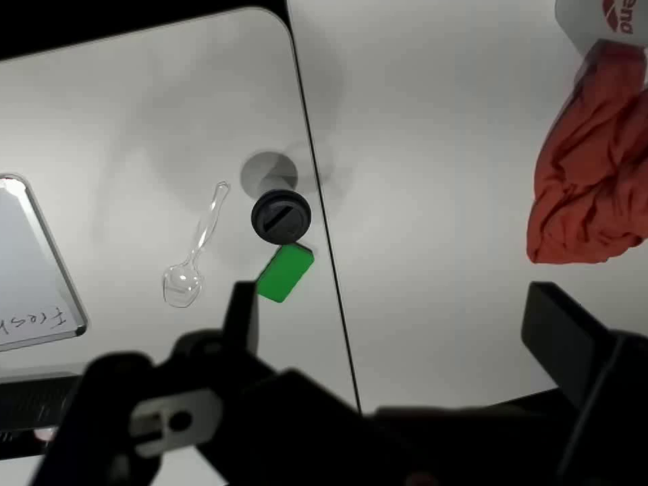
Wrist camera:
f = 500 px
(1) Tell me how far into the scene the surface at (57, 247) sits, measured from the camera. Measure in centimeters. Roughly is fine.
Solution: 70 centimeters
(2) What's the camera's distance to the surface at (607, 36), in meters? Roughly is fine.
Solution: 0.59 meters
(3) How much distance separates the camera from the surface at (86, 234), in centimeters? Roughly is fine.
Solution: 70 centimeters
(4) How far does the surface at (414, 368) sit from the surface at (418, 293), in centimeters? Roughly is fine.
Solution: 19 centimeters
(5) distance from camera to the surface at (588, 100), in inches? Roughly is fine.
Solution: 27 inches
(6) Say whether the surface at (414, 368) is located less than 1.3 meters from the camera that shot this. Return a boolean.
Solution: true
